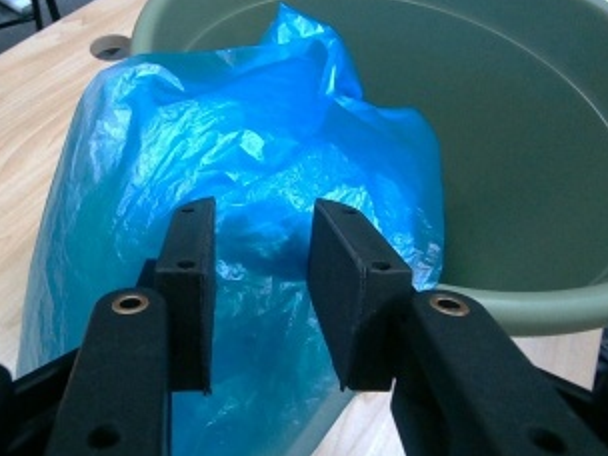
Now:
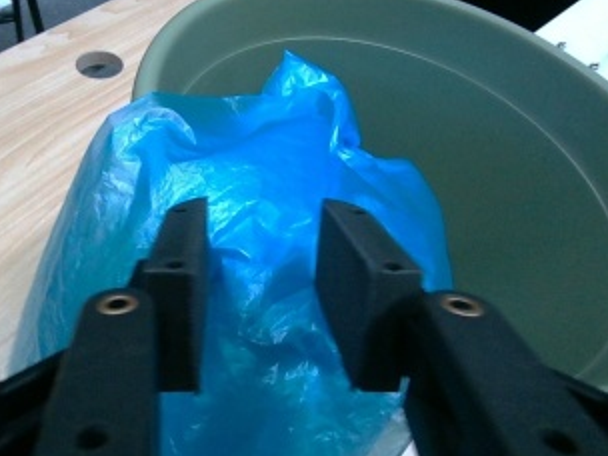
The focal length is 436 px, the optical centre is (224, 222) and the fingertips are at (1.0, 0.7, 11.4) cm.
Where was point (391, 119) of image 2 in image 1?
[396, 70]
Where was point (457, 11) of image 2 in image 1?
out of view
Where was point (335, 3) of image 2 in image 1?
out of view
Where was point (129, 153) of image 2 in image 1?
[120, 103]
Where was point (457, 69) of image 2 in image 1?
[461, 13]
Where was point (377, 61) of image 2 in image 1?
[378, 12]
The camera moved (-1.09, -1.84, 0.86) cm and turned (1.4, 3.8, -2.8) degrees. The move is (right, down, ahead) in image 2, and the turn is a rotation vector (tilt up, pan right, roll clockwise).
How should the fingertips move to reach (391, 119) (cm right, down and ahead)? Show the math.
In image 1: (396, 70)
Lens distortion: small
Corrected for the turn = (396, 70) rotated by (-1.4, -3.8, 2.8) degrees = (369, 93)
Parallax in y = 93 - 119 = -26 px
Pixels from centre = 93 - 222 = -129 px
Depth = (focal length * move down - pixels from centre * move ahead) / parallax = (436 * (-1.84) - (-129) * 0.86) / (-26) = (-802.24 - (-110.94)) / (-26) = -691.3 / (-26) = 26.6 cm
Right of the camera ~ 10.3 cm
Down from the camera ~ -6.4 cm
From the fingertips = (right, down, depth) - fingertips = (10.3, -6.4, 26.6) - (1.0, 0.7, 11.4) = (9.3, -7.1, 15.2) cm
Would closing now pinch that exact spot? no
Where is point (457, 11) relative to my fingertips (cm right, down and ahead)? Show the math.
In image 1: out of view, so can't triangulate
Estimated depth ~ 22.4 cm
Right of the camera ~ 12.1 cm
Down from the camera ~ -11.0 cm
From the fingertips = (right, down, depth) - fingertips = (12.1, -11.0, 22.4) - (1.0, 0.7, 11.4) = (11.1, -11.7, 11.0) cm
Would closing now pinch that exact spot? no
